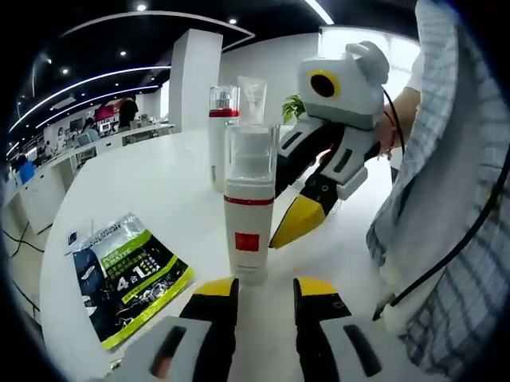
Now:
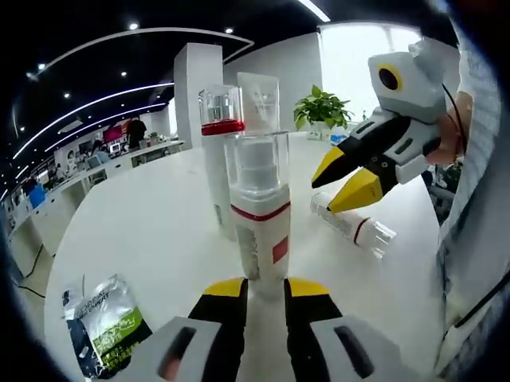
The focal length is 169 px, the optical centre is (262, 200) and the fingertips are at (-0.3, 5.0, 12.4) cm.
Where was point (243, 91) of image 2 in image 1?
[240, 89]
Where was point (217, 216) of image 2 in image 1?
[212, 176]
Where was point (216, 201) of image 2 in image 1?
[213, 164]
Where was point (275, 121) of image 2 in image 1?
[260, 114]
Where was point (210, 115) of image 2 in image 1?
[217, 104]
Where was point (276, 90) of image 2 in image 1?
[265, 90]
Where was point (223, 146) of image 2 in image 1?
[224, 129]
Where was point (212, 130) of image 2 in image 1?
[217, 114]
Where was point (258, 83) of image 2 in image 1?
[252, 84]
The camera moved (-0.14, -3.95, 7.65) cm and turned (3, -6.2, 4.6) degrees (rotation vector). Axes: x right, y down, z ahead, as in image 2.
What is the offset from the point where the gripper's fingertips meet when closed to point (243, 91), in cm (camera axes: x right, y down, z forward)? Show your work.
Same point in image 1: (240, 89)
Lens distortion: too large to triangulate
Estimated depth ≈ 15.2 cm
Right of the camera ≈ -2.0 cm
Down from the camera ≈ -11.8 cm
Offset = (right, down, depth) − fingertips = (-2.0, -11.8, 15.2) − (-0.3, 5.0, 12.4) = (-1.7, -16.8, 2.8) cm
Between the fingers? no
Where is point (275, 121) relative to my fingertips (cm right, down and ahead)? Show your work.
Same point in image 1: (260, 114)
Lens distortion: small
Corrected for the turn = (260, 114) rotated by (-3, 6.2, -4.6) degrees = (272, 124)
Shift in x = 272 − 275 = -3 px, too small to triangulate
Estimated depth ≈ 19.0 cm
Right of the camera ≈ 1.6 cm
Down from the camera ≈ -9.8 cm
Offset = (right, down, depth) − fingertips = (1.6, -9.8, 19.0) − (-0.3, 5.0, 12.4) = (1.9, -14.8, 6.6) cm
Between the fingers? no
